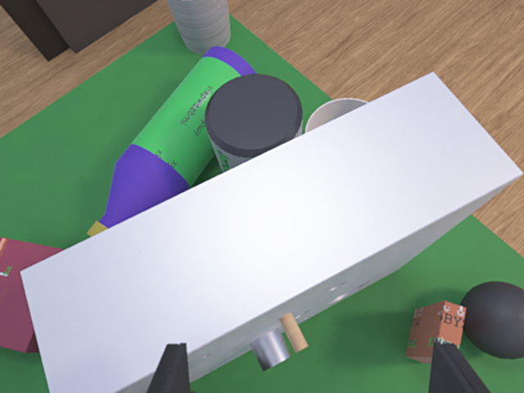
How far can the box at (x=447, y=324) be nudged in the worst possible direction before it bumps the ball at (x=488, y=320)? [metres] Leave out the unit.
0.012
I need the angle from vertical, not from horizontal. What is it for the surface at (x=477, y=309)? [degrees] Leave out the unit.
34
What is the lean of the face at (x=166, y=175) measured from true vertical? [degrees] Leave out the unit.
45
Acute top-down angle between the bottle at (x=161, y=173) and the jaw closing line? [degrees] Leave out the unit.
58
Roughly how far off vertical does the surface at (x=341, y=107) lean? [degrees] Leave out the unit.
4
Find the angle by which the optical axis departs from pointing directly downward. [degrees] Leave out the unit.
22
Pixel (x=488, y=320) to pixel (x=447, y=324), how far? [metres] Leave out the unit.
0.040
